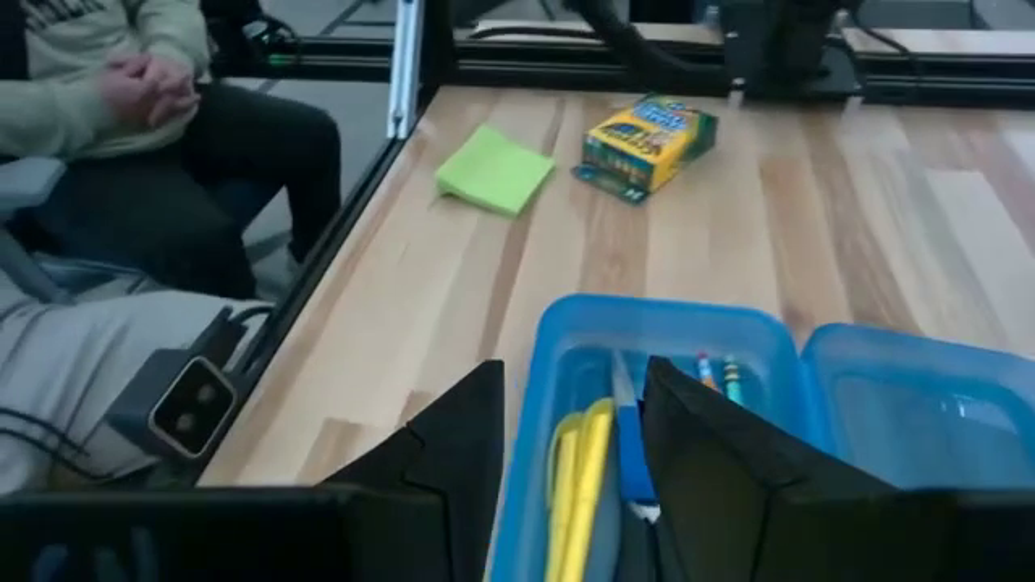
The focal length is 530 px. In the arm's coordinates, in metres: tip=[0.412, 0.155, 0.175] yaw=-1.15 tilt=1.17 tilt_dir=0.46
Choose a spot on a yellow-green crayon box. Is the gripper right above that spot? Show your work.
Yellow-green crayon box: at (655, 136)
Going straight down, the gripper lands: below the image
Gap right in the image: about 0.087 m
Gap up in the image: about 0.334 m
Image right, in the arm's axes = (cos(yaw), sin(yaw)) = (cos(-1.15), sin(-1.15)) = (0.408, -0.913)
Image up, in the arm's axes = (-sin(yaw), cos(yaw)) = (0.913, 0.408)
Move = gap right * image right + gap up * image up = 0.087 * (0.408, -0.913) + 0.334 * (0.913, 0.408) = (0.340, 0.057) m
Goal = tip + move = (0.412, 0.155) + (0.340, 0.057) = (0.752, 0.212) m
Length of the move = sqrt(0.340^2 + 0.057^2) = 0.345 m
Lined up (within 0.02 m)? 0.345 >= 0.02, so no
